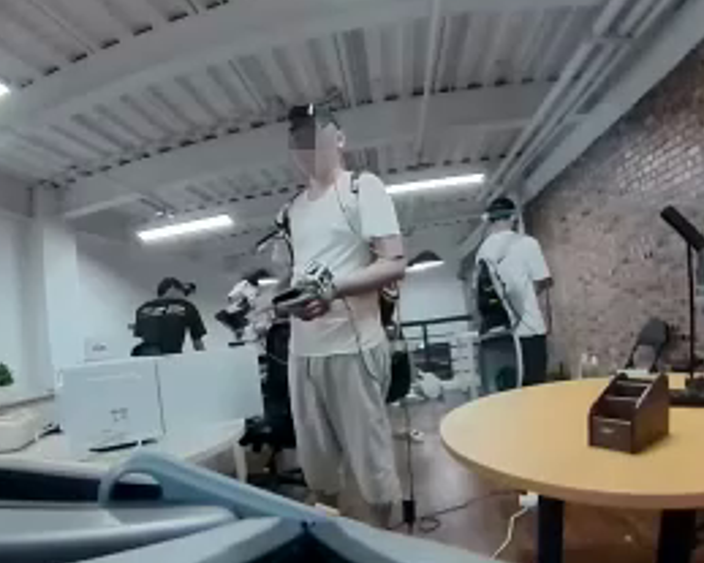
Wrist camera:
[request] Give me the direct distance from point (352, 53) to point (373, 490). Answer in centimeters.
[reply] Best guess: 294.0 cm.
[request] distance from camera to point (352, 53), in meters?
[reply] 2.939 m, roughly.
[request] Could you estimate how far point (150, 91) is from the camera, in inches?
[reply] Looks like 113.2 in.
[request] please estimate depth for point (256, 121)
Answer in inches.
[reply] Point (256, 121) sits about 146.5 in away.
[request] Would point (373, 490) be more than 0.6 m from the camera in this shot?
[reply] yes
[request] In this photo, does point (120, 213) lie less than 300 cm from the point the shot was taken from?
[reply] no
